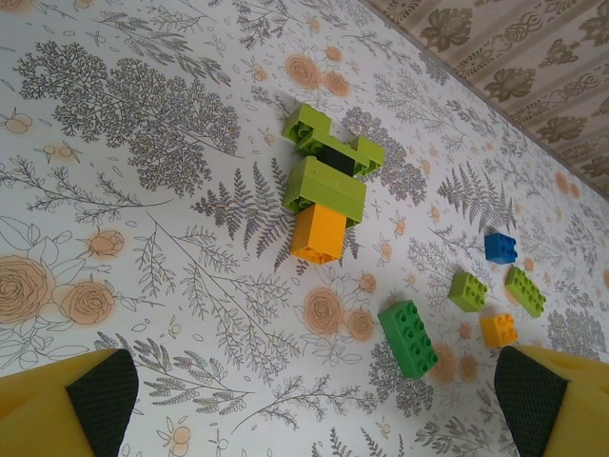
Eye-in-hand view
Any idea how wide the blue brick at (500, 247) is? Tell me briefly.
Answer: Something like 3.5 cm.
Any idea how wide the dark green studded plastic brick at (409, 340) is? Tell me briefly.
Answer: Probably around 3.5 cm.
How far away from the viewer does the blue brick at (500, 247) sit? Answer in a sentence.
Answer: Its depth is about 44.5 cm.
check: width of the orange brick at (318, 237) < 2 cm? Answer yes or no.
Answer: No
What distance is the dark green studded plastic brick at (409, 340) from the camera at? Answer in a sentence.
Answer: It's 33.3 cm away.
